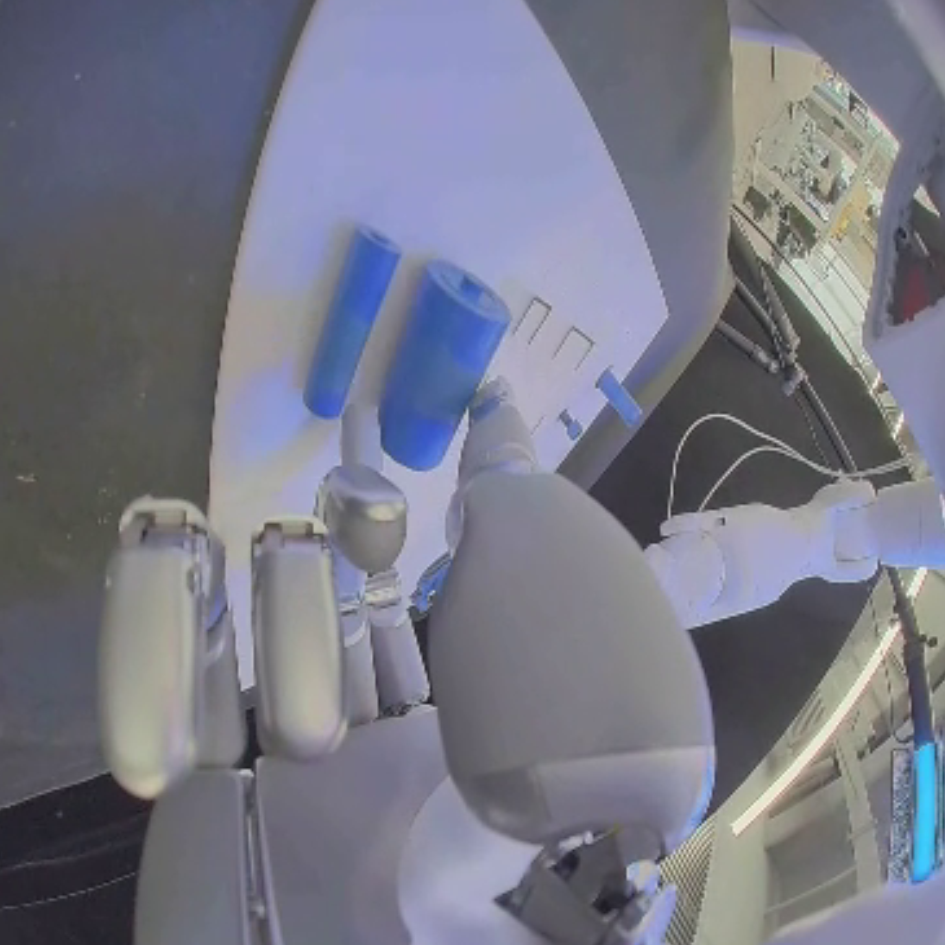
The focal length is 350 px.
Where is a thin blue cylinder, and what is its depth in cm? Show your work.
Location: (355, 317)
Edge pixels: (318, 413), (380, 237)
Apparent size = sqrt((380 - 318)^2 + (413 - 237)^2) = 187 px
Physical size ≈ 4.8 cm
Distance = focal length * physical size / apparent size = 350 * 4.8 / 187 = 9.0 cm
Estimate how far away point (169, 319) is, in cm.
7.2
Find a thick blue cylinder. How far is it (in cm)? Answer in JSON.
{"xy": [441, 363], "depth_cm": 10.7}
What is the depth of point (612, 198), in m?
0.135
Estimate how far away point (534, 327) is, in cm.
15.1
